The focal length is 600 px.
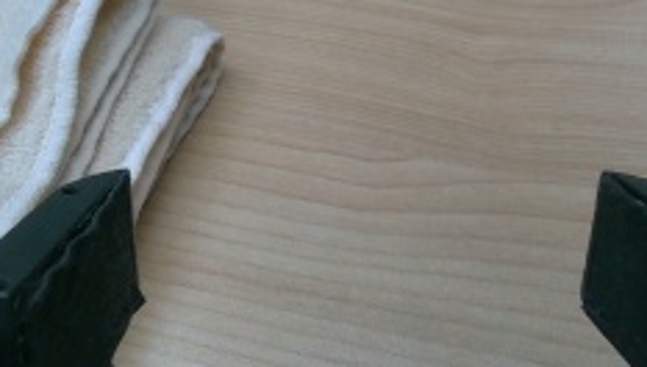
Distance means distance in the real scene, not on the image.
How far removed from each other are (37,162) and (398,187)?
9.9 centimetres

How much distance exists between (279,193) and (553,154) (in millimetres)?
82

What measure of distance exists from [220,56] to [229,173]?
0.153ft

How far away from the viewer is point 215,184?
0.607ft

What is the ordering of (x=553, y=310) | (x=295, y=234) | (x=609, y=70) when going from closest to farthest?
(x=553, y=310) → (x=295, y=234) → (x=609, y=70)

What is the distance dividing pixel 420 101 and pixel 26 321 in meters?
0.154

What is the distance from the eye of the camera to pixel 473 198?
173mm

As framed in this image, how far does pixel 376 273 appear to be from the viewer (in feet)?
0.531

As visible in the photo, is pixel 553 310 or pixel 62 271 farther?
pixel 553 310

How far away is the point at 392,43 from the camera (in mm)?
216

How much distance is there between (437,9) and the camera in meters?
0.225

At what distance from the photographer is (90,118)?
6.56 inches

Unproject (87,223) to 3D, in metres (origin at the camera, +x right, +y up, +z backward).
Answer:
(-0.032, -0.005, -0.081)

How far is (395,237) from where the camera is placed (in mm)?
168

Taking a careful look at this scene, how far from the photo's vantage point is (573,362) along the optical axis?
143 mm

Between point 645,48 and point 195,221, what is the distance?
0.519ft

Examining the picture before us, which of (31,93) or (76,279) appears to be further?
(31,93)

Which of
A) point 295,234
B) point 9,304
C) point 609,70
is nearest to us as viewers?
point 9,304

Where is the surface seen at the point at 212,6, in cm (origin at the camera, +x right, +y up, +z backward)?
(-4.5, 7.1, -24.0)

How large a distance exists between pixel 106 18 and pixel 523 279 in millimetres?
137

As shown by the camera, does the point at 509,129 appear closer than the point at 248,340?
No

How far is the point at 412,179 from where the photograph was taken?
17.9cm

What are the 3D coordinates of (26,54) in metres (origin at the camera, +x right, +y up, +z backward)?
(-0.082, 0.036, -0.162)
